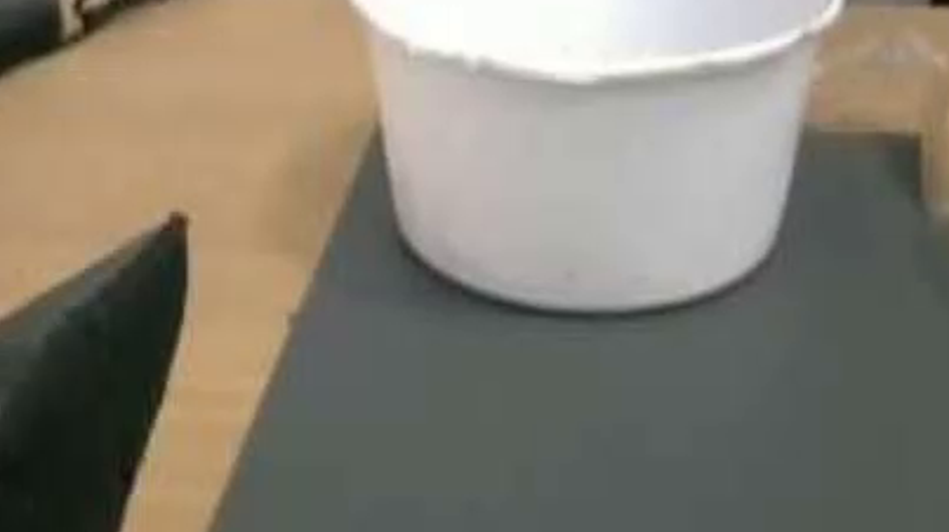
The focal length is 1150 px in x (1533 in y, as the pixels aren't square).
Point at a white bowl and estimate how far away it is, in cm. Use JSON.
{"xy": [594, 78], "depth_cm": 44.2}
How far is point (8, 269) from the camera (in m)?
0.534
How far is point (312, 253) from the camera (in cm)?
55.4
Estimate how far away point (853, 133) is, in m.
0.668
